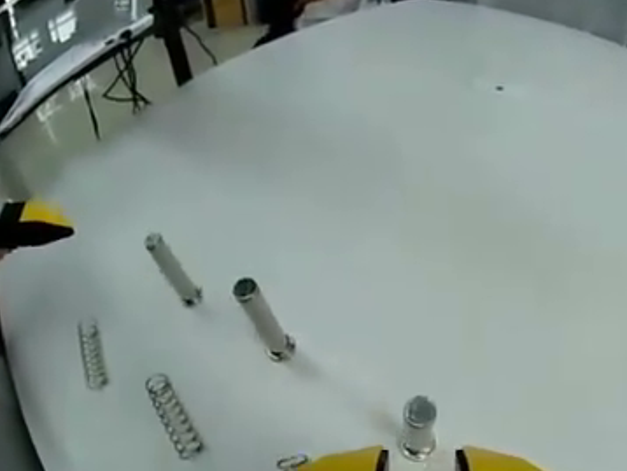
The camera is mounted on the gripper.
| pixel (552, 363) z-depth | 15.8 cm |
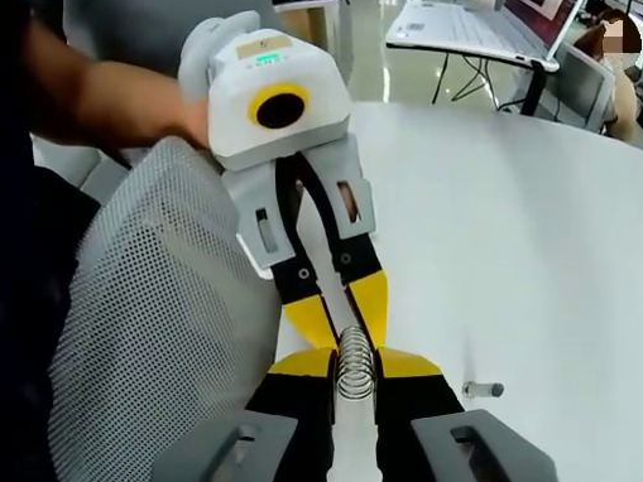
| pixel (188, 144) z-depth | 19.2 cm |
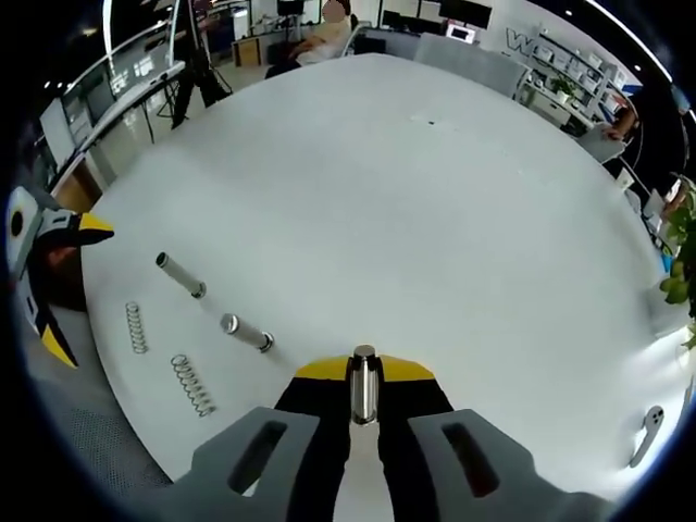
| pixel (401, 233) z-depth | 21.3 cm |
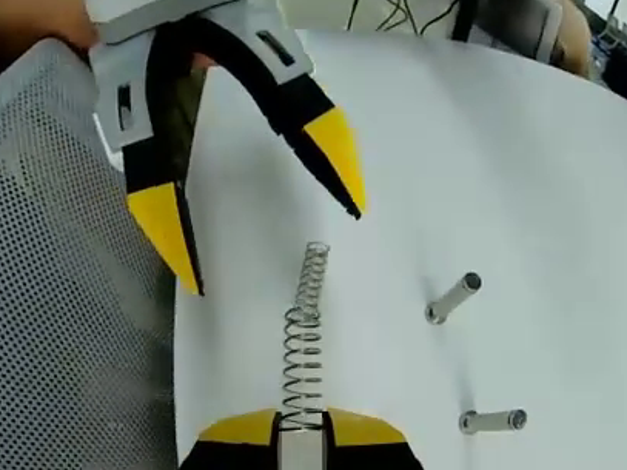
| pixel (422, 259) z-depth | 23.7 cm |
